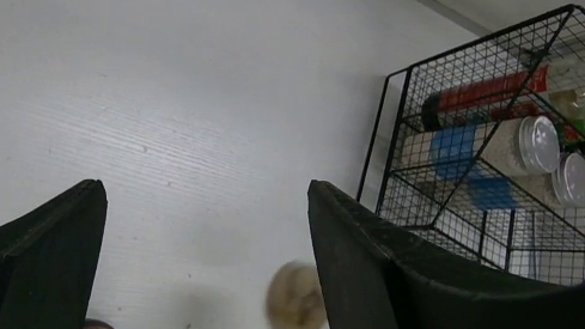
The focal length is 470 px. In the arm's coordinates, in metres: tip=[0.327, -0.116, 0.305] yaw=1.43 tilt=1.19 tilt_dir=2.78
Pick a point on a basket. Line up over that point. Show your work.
Basket: pixel (509, 154)
Where the gripper would land: (53, 232)
Gap right in the picture ≈ 0.401 m
Gap up in the picture ≈ 0.073 m
Picture right, in the arm's axes = (cos(yaw), sin(yaw)) = (cos(1.43), sin(1.43)) = (0.140, 0.990)
Picture up, in the arm's axes = (-sin(yaw), cos(yaw)) = (-0.990, 0.140)
Move = gap right * picture right + gap up * picture up = 0.401 * (0.140, 0.990) + 0.073 * (-0.990, 0.140) = (-0.016, 0.407) m
Target = tip + move = (0.327, -0.116) + (-0.016, 0.407) = (0.311, 0.291) m
Distance to move = sqrt((-0.016)^2 + 0.407^2) = 0.407 m
Lined up to begin with (within 0.02 m)? 0.407 >= 0.02, so no
